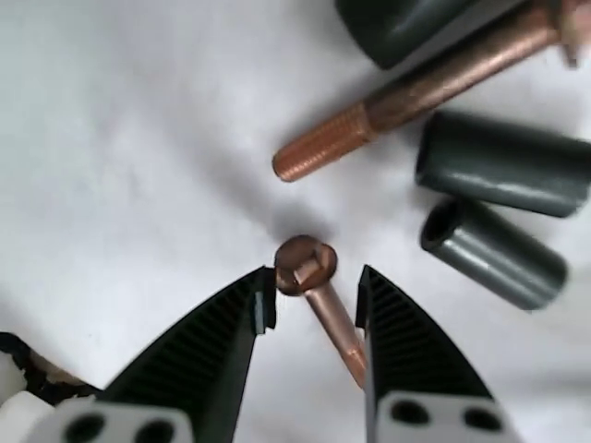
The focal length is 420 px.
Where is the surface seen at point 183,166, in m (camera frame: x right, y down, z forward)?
(-0.035, -0.018, 0.132)

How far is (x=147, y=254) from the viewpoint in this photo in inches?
6.17

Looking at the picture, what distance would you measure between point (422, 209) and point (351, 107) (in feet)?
0.129

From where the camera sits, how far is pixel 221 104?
4.64 inches

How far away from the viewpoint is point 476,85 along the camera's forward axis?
102 millimetres

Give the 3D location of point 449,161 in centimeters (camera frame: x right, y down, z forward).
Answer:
(3.3, -1.4, 9.1)

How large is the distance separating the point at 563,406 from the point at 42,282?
21.5cm

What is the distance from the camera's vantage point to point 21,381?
221 millimetres

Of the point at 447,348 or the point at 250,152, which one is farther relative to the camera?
the point at 250,152

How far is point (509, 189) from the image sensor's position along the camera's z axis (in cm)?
9.1

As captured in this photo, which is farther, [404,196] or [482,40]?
[404,196]

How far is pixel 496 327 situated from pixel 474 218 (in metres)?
0.061

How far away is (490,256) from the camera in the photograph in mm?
103

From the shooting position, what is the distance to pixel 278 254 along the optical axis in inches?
5.22

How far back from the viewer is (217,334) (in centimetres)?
10.2

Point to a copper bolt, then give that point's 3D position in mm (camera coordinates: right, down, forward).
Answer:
(319, 291), at (8, 21, 128)

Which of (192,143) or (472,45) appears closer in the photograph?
(472,45)
